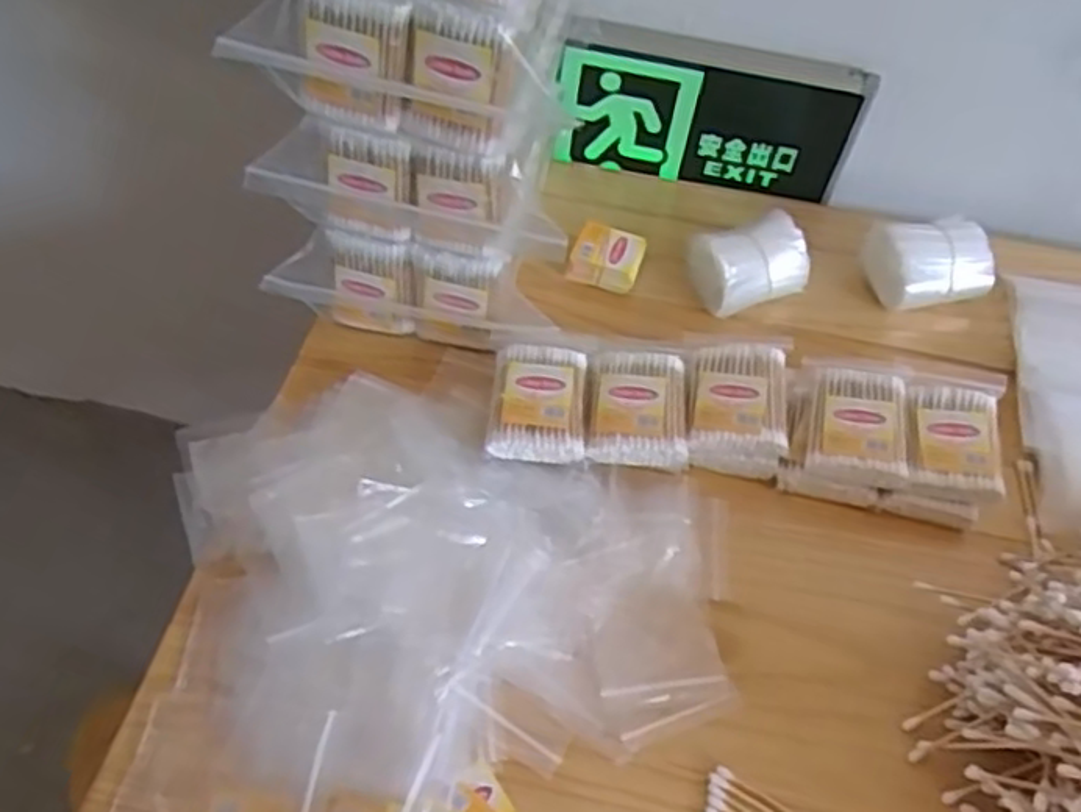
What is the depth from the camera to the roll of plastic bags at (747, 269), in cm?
63.3
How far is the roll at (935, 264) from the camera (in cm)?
63.8
